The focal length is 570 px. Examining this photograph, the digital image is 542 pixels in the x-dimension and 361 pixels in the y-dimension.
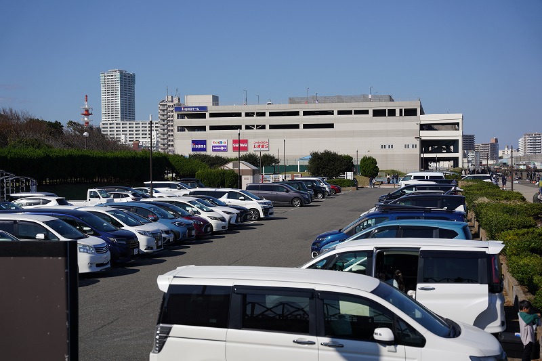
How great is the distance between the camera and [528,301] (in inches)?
334

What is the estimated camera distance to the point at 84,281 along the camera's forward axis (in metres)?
14.0

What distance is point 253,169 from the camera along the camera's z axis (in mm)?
54594

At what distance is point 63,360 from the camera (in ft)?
13.2

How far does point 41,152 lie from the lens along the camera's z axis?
4631 centimetres

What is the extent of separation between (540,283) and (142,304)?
288 inches

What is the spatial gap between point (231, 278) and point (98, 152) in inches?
2032

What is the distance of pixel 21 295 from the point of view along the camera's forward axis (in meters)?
4.19

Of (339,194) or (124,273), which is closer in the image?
(124,273)

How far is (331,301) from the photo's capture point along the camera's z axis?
5922 millimetres

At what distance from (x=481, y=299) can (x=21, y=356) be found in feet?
20.3

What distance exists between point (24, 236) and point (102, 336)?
641cm

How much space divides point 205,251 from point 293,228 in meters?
7.37

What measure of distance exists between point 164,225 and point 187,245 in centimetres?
142

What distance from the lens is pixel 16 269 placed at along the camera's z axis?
13.7ft

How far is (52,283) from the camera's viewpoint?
4.10 meters

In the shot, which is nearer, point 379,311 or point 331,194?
point 379,311

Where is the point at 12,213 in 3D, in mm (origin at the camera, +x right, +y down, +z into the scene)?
(-7444, 937, 16438)

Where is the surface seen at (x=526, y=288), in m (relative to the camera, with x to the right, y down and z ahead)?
(4.76, 2.01, 10.62)

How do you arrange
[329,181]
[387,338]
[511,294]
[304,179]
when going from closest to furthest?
[387,338], [511,294], [304,179], [329,181]

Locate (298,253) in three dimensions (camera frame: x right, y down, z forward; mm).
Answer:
(850, 2266, 17672)

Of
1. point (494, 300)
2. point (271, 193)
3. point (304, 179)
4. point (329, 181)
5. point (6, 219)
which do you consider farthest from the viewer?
point (329, 181)
